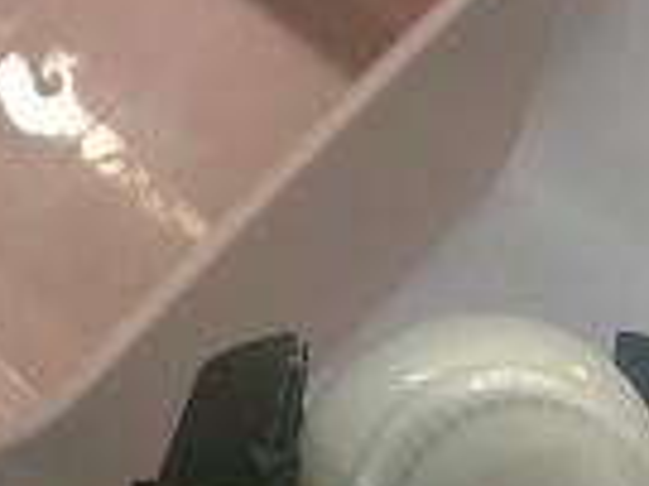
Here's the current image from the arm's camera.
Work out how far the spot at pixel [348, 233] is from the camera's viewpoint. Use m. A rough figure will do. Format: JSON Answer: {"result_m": 0.18}
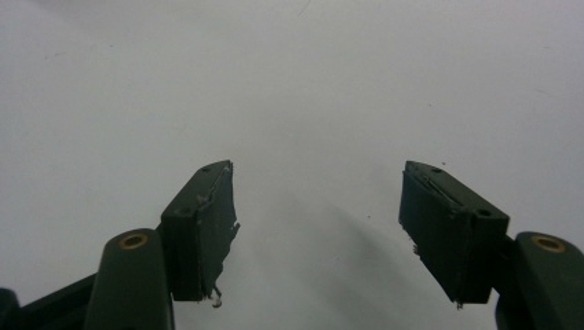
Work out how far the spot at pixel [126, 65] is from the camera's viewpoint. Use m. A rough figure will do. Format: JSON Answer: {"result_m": 0.17}
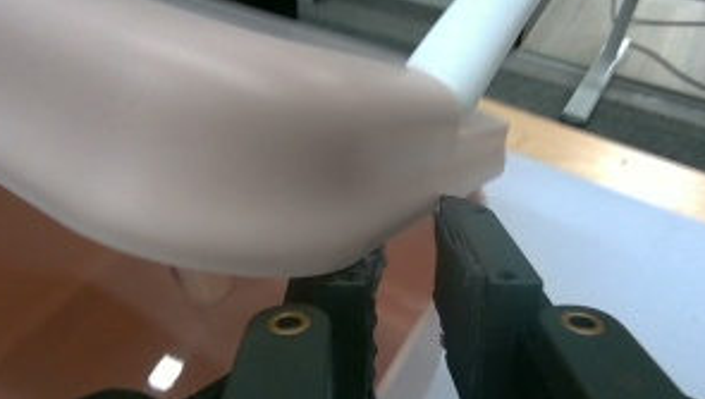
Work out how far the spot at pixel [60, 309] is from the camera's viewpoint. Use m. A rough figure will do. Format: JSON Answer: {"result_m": 0.30}
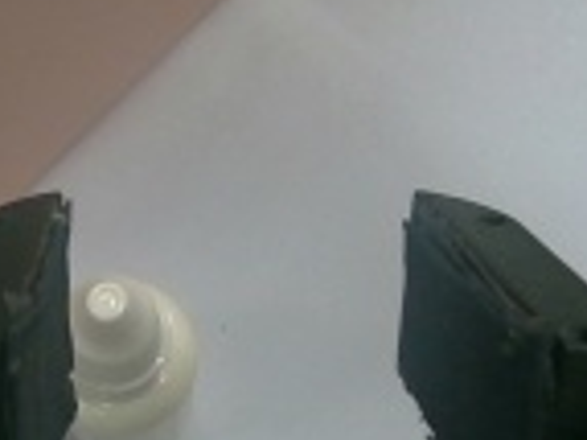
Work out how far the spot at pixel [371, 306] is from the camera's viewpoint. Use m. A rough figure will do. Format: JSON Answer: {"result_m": 0.23}
